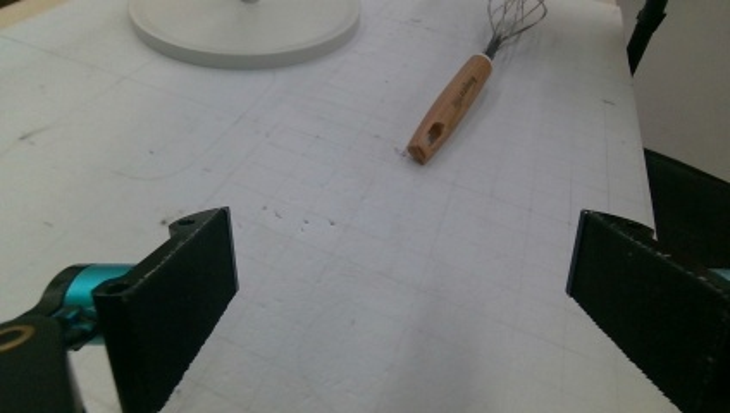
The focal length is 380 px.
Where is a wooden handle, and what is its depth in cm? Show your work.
Position in the image: (457, 97)
Opposite edges: (438, 99), (462, 116)
Size in the image = sqrt((462 - 438)**2 + (116 - 99)**2) = 29 px
Real size ~ 2.1 cm
Depth = focal length * real size / size in the image = 380 * 2.1 / 29 = 27.5 cm
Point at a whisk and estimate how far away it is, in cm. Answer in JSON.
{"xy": [441, 116], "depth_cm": 25.2}
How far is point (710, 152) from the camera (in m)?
1.00
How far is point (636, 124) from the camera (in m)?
0.31
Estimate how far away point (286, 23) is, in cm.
33.2
